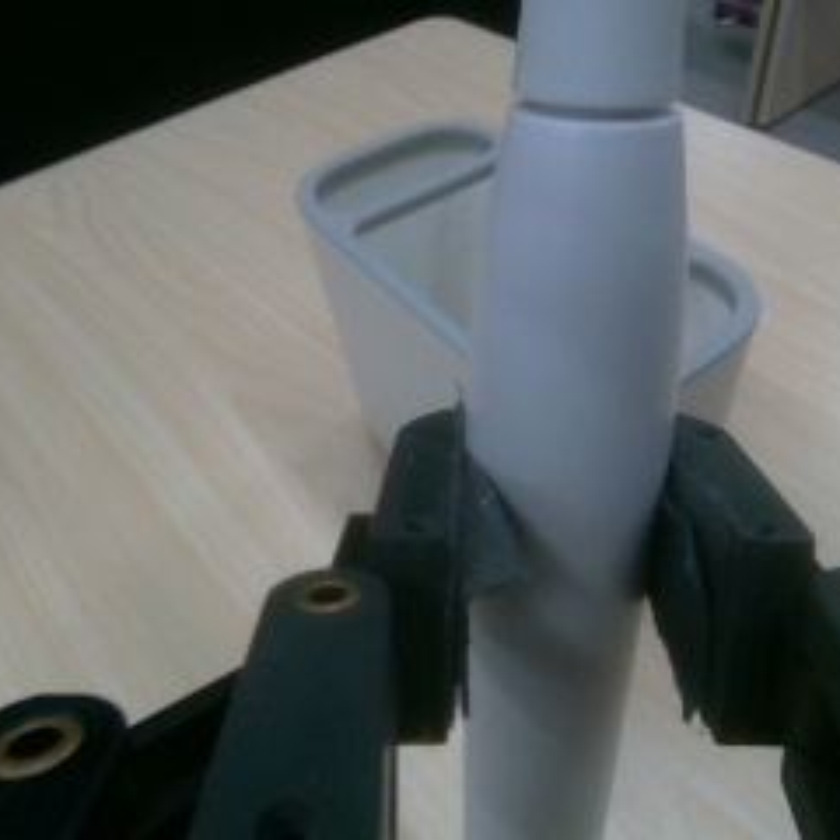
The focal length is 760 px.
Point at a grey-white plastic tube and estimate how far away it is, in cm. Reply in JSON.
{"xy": [572, 397], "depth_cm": 8.2}
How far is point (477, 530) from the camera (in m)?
0.087
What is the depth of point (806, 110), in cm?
183.7
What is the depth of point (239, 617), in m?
0.274
